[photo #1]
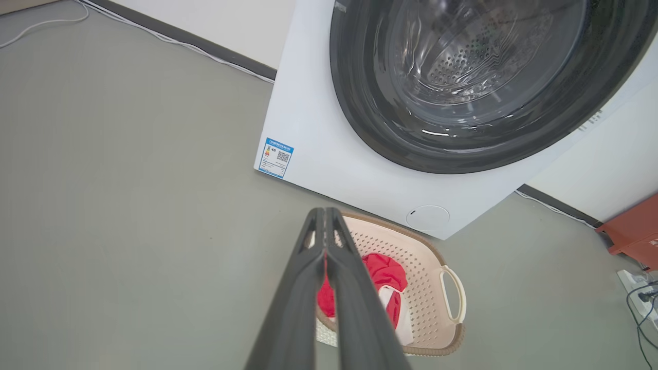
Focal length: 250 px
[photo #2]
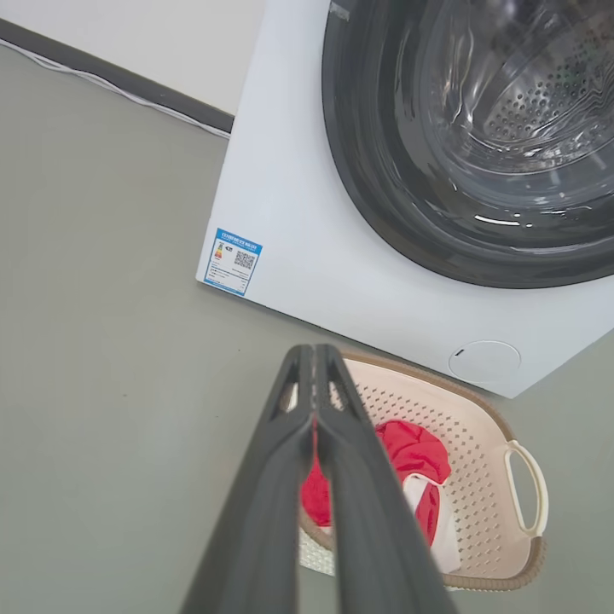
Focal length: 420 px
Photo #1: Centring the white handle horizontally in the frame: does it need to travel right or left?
Left
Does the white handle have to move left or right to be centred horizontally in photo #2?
Left
